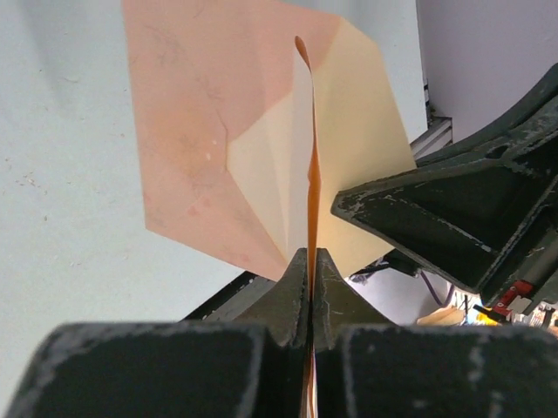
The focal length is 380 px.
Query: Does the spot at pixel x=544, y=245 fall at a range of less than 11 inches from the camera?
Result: Yes
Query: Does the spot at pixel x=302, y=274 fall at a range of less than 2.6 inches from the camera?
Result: No
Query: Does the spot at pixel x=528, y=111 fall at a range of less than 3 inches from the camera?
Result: No
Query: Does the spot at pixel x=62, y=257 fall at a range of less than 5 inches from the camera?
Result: No
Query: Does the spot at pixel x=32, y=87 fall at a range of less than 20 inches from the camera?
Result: Yes
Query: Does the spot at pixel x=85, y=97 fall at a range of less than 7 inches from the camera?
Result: No
